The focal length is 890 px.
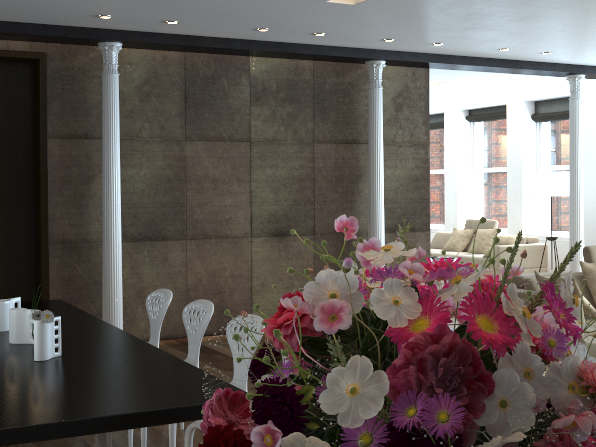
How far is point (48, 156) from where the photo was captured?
8.35 meters

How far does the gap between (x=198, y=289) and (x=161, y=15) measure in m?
2.91

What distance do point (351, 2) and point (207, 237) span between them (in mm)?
3088

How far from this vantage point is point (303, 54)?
911 centimetres

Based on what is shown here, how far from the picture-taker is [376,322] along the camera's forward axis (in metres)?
1.03

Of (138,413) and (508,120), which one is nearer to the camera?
(138,413)

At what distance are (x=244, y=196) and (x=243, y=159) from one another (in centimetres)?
39

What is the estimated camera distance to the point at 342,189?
9816mm

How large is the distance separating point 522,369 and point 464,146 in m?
16.5

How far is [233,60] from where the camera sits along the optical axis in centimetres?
917

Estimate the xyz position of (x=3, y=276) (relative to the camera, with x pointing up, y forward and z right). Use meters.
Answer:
(-0.50, 8.43, -2.79)

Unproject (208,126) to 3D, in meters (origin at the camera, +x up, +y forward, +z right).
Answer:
(1.00, 9.07, -0.92)

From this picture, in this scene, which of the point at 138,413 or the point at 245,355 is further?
the point at 245,355

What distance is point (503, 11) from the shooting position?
745cm

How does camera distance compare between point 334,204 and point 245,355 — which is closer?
point 245,355

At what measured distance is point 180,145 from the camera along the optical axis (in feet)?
29.3

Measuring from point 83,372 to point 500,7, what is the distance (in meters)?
4.95

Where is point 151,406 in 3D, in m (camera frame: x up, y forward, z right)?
(-0.66, 3.23, -0.53)

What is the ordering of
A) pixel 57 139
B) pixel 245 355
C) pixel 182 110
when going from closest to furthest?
pixel 245 355 → pixel 57 139 → pixel 182 110

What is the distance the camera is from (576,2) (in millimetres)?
7101

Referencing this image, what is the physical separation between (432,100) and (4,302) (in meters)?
11.2

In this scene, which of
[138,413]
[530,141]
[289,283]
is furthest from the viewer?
[530,141]

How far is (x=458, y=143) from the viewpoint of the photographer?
669 inches
